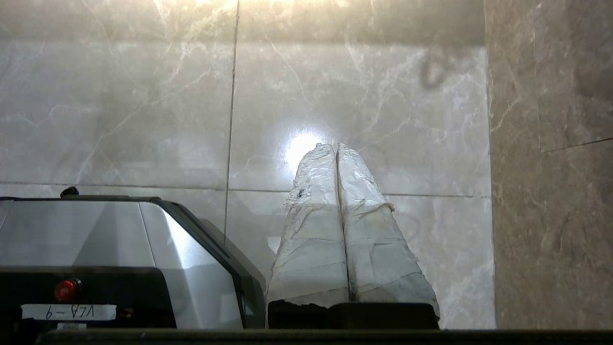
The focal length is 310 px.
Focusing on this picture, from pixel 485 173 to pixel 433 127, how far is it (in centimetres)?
14.5

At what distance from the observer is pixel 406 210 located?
25.19 inches

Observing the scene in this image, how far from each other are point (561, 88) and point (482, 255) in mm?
342

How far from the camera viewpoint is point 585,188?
1.411 ft

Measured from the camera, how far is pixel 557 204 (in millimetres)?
476

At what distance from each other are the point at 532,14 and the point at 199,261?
67.7 centimetres

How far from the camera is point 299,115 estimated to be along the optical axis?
65.8 cm

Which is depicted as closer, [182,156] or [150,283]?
[150,283]

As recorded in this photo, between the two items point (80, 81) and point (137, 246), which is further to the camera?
point (80, 81)

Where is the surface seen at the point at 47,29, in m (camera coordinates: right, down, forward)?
(-0.582, -0.323, 0.690)

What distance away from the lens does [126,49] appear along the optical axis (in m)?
0.680

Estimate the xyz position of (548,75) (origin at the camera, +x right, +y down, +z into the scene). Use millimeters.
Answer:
(393, -160, 498)

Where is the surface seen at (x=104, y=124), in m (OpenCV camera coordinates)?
(-0.438, -0.107, 0.664)

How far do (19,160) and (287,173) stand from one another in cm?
57.5

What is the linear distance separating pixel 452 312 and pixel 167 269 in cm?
55.5

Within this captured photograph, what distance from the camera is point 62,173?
2.147 ft

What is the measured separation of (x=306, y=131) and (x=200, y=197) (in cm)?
26.0

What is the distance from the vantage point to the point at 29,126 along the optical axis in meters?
0.666

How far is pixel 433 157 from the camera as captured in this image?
0.648 metres

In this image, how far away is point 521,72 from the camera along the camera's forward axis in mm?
558
